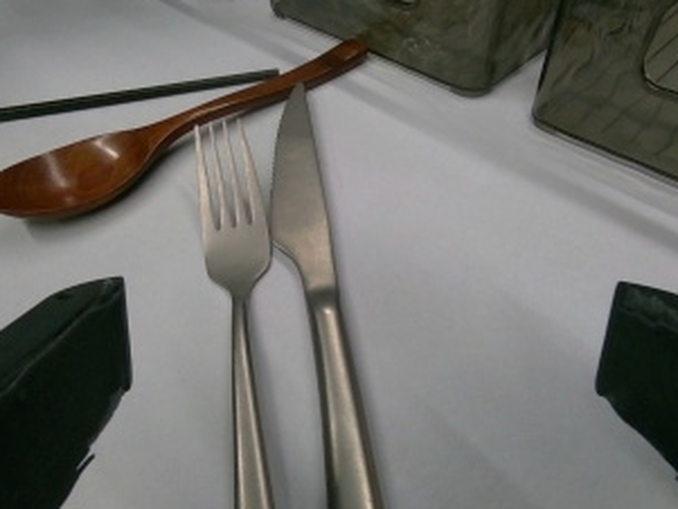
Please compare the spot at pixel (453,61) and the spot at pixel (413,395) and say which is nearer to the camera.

the spot at pixel (413,395)

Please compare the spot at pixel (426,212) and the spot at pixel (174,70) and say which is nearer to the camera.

the spot at pixel (426,212)

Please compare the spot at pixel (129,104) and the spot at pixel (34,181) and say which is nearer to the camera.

the spot at pixel (34,181)

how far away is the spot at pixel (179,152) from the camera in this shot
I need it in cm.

21.1 centimeters

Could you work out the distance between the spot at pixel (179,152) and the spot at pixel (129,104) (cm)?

5.4 centimeters

